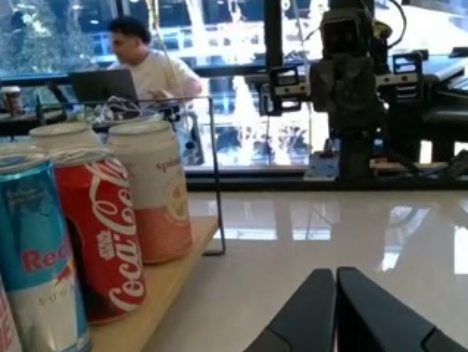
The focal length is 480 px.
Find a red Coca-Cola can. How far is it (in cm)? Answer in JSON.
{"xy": [90, 171], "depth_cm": 30.7}
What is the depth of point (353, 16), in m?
0.559
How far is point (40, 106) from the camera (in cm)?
251.8
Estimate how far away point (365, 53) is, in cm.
58.2
